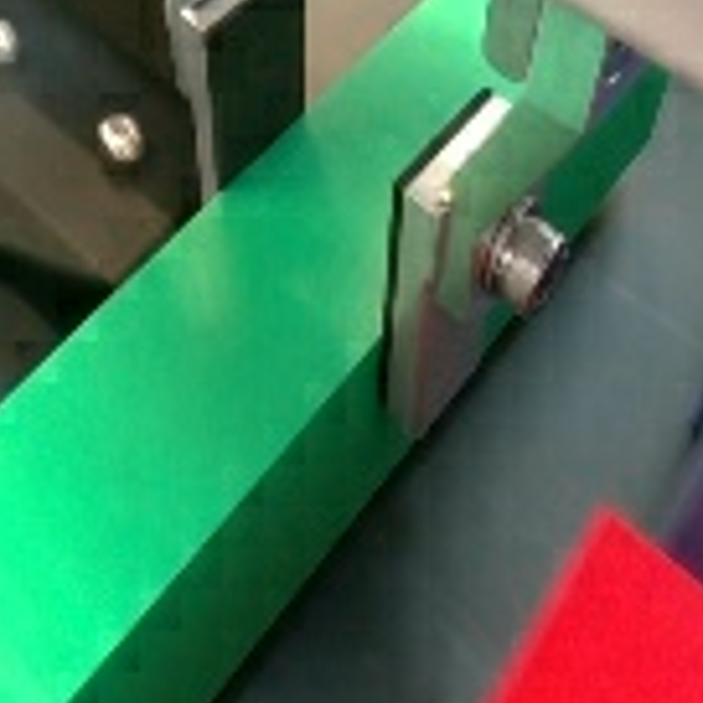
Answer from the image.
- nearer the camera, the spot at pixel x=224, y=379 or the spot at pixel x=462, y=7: The spot at pixel x=224, y=379.
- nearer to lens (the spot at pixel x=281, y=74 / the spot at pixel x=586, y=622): The spot at pixel x=586, y=622.
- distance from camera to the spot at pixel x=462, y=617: 158 mm.
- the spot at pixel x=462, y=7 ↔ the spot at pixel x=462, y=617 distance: 105 mm.
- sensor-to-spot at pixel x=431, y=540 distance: 166 mm.
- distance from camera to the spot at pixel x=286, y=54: 162 mm.
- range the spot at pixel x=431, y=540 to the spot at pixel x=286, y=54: 78 mm.
